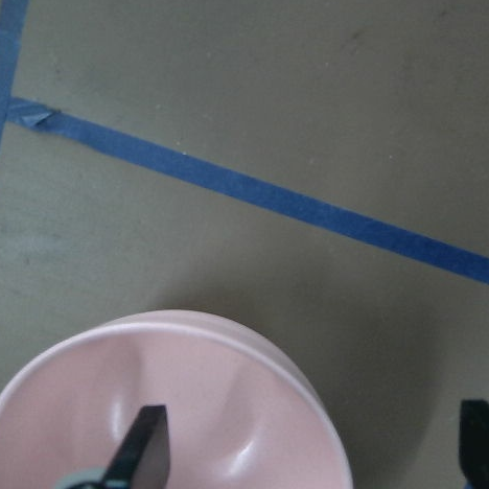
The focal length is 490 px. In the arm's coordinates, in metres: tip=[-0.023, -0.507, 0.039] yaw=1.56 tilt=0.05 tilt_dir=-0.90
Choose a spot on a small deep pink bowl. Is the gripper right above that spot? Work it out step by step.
Small deep pink bowl: pixel (250, 425)
Where the gripper would land: (311, 414)
Error right in the picture ~ -0.024 m
Error up in the picture ~ -0.023 m
Picture right, in the arm's axes = (cos(yaw), sin(yaw)) = (cos(1.56), sin(1.56)) = (0.011, 1.000)
Picture up, in the arm's axes = (-sin(yaw), cos(yaw)) = (-1.000, 0.011)
Move = error right * picture right + error up * picture up = -0.024 * (0.011, 1.000) + (-0.023) * (-1.000, 0.011) = (0.023, -0.024) m
Goal = tip + move = (-0.023, -0.507) + (0.023, -0.024) = (0.000, -0.531) m
Distance to move = sqrt(0.023**2 + (-0.024)**2) = 0.033 m
Lined up (within 0.02 m)? 0.033 >= 0.02, so no
